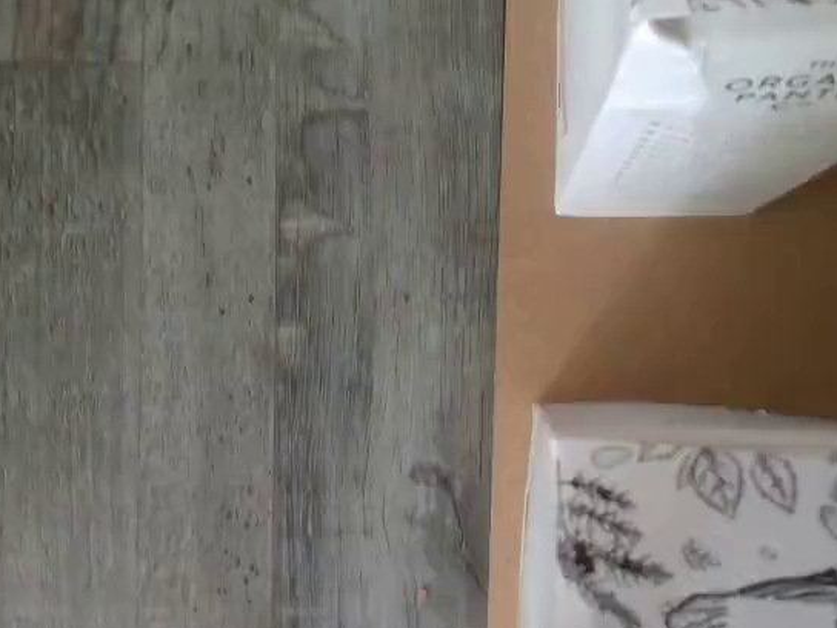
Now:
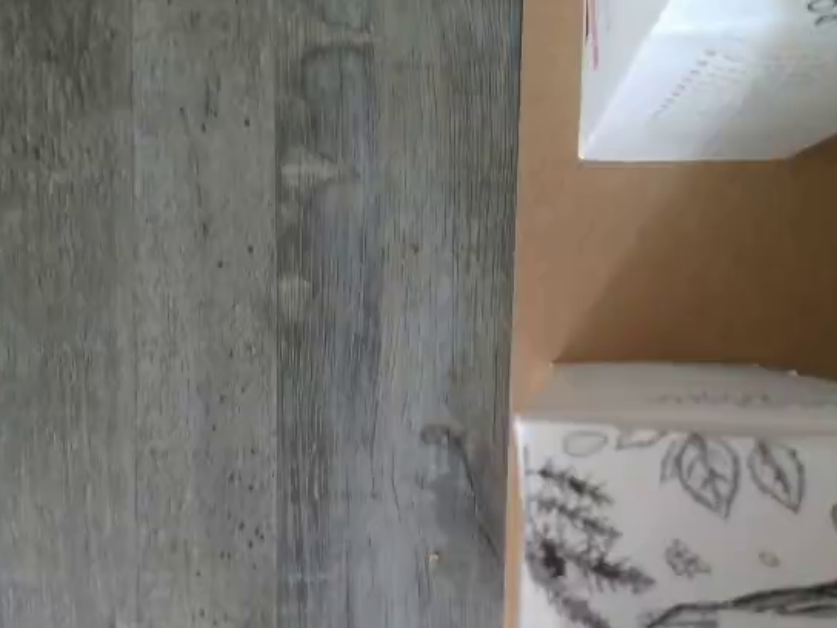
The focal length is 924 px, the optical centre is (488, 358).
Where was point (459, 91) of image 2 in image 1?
[447, 153]
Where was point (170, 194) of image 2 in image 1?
[176, 247]
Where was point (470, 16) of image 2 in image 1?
[457, 84]
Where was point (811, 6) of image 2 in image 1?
[730, 87]
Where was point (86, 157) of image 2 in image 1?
[98, 213]
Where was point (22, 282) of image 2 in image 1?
[34, 329]
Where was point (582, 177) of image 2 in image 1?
[559, 231]
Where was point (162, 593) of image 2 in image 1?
[160, 627]
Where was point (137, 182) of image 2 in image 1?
[146, 236]
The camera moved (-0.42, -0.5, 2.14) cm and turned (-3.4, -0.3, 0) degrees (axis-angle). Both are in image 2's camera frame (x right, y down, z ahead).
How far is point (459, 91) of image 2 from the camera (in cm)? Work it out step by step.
Same point in image 1: (447, 153)
Lens distortion: small
With the camera's turn undone = (447, 153) rotated by (3.4, 0.3, 0) degrees = (451, 95)
Disparity in x = 451 - 459 = -8 px, too small to triangulate
Estimated depth ~ 36.4 cm
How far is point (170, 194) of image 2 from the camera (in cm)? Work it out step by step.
Same point in image 1: (176, 247)
Lens distortion: small
With the camera's turn undone = (176, 247) rotated by (3.4, 0.3, 0) degrees = (179, 191)
Disparity in x = 179 - 170 = 9 px, too small to triangulate
Estimated depth ~ 36.4 cm
